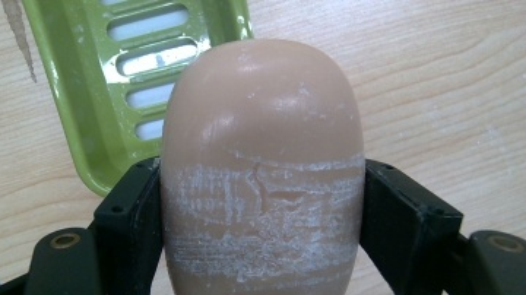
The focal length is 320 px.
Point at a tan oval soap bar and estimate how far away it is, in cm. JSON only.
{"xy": [263, 155], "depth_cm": 7.7}
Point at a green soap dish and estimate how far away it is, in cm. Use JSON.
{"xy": [119, 47], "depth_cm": 16.5}
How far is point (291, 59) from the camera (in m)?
0.08
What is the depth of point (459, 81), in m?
0.18
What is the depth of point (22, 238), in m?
0.19
